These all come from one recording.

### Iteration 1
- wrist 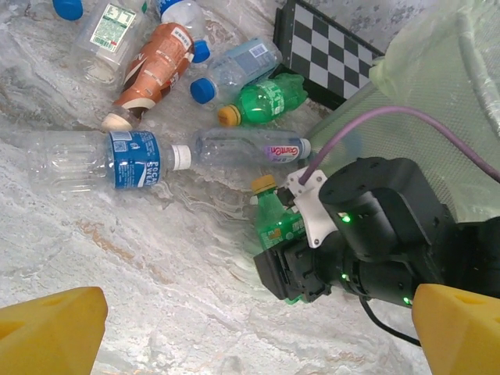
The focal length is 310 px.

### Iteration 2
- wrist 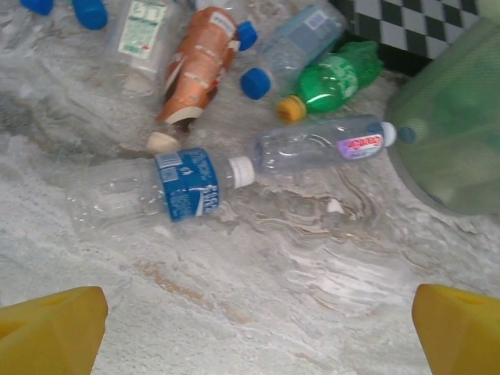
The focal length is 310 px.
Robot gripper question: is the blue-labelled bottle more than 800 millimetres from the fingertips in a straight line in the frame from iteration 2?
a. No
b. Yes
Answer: a. No
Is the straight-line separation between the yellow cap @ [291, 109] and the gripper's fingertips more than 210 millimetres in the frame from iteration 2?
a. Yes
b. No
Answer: a. Yes
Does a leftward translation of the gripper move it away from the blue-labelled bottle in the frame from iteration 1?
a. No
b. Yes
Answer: a. No
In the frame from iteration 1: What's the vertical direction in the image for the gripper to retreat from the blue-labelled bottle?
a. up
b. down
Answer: b. down
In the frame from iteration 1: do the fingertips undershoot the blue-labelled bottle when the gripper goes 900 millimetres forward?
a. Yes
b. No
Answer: b. No
